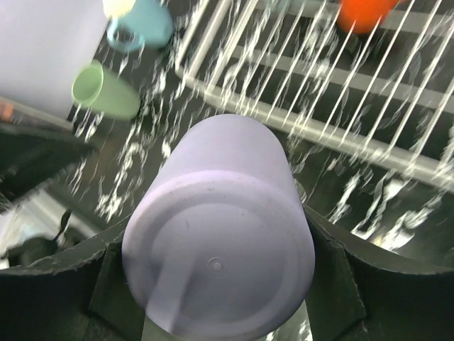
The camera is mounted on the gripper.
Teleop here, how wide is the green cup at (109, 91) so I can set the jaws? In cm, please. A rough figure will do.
Around 7 centimetres across.

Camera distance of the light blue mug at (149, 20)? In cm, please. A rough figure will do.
Estimated at 49 centimetres.

